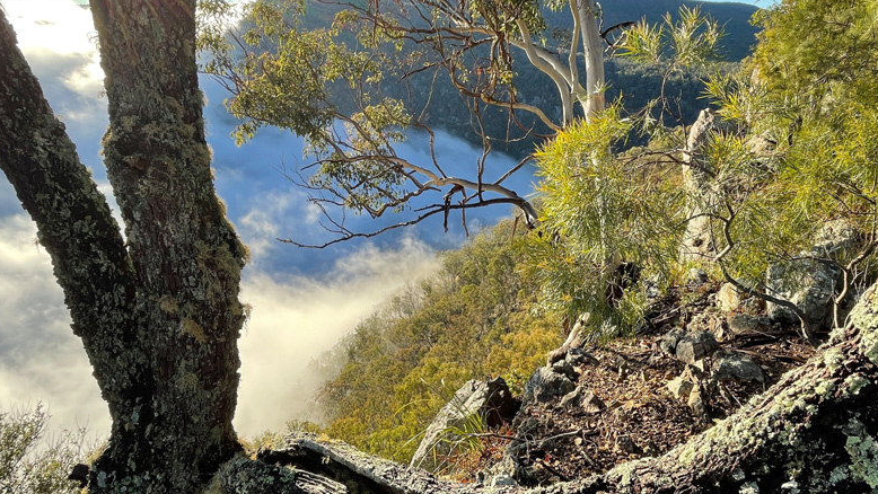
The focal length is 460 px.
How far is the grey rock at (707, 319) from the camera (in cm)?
302.0
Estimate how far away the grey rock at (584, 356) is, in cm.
308.0
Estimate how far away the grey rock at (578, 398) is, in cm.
259.2
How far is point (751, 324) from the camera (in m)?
2.77
